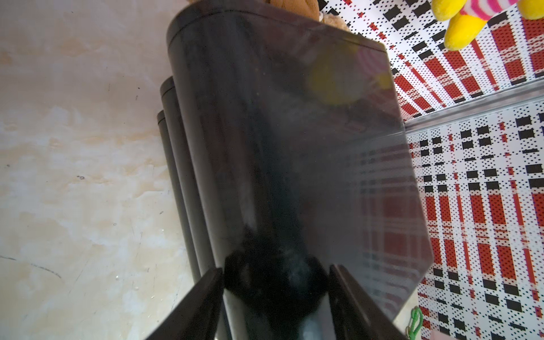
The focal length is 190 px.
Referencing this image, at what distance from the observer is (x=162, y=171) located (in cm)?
22.3

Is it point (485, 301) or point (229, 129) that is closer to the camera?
point (229, 129)

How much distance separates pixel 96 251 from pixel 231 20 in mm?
226

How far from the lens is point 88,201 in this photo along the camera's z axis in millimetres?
185

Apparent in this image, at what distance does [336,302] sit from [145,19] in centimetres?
32.9

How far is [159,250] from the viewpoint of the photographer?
0.212 m

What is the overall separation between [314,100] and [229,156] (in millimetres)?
64

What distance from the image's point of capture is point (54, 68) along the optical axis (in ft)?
0.605

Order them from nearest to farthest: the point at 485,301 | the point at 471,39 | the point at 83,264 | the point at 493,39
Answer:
the point at 83,264 → the point at 471,39 → the point at 493,39 → the point at 485,301

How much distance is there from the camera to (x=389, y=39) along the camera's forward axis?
382mm

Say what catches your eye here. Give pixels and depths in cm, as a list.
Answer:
- cabinet (294, 118): 10.7 cm

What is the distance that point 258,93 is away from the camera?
97 millimetres

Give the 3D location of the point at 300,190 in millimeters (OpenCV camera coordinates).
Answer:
(14, 11, 99)

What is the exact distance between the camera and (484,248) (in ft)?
1.580

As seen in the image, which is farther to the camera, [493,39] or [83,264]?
[493,39]

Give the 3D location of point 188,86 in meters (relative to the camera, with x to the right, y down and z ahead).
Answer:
(-0.043, -0.039, 0.098)

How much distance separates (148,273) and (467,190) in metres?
0.740

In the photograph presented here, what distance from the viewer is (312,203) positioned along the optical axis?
0.333 ft
